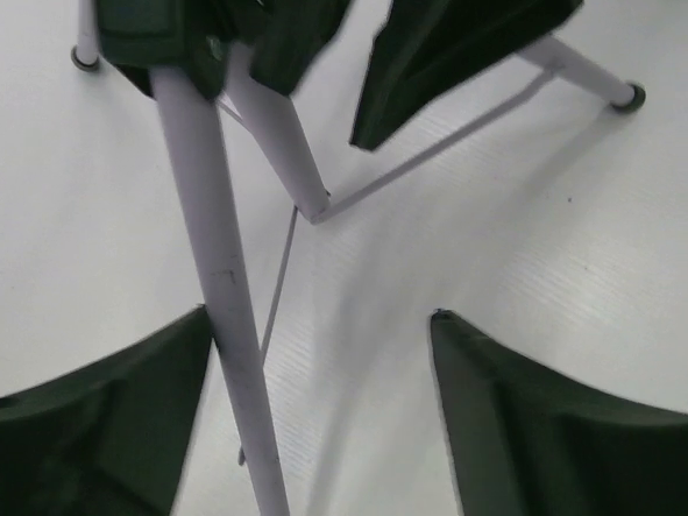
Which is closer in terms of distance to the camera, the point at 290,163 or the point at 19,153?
the point at 290,163

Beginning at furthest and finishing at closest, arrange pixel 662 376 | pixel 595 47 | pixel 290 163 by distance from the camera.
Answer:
pixel 595 47 → pixel 662 376 → pixel 290 163

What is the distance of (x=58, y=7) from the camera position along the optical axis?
367mm

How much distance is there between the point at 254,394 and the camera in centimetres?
15.9

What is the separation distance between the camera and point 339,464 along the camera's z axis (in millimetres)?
289

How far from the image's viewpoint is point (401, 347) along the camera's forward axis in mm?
300

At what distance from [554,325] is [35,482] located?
296mm

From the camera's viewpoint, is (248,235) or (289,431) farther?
(248,235)

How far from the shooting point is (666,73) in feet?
1.057

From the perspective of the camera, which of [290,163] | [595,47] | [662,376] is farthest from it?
[595,47]

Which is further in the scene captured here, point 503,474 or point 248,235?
point 248,235

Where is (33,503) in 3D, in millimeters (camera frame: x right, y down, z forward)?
(-44, 35, 63)

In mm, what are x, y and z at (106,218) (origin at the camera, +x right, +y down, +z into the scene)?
(-174, -29, 331)

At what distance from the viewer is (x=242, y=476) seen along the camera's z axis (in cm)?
29.2

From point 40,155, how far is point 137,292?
137 mm

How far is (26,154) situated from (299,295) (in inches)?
9.44

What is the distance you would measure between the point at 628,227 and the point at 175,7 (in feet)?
1.031

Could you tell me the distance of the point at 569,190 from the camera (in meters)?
0.312

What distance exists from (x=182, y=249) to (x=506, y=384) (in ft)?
0.921

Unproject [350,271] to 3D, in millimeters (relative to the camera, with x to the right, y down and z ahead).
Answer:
(5, 10, 312)

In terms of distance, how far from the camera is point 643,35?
329 mm

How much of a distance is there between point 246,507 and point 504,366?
0.843 feet

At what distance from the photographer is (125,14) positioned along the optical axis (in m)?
0.086
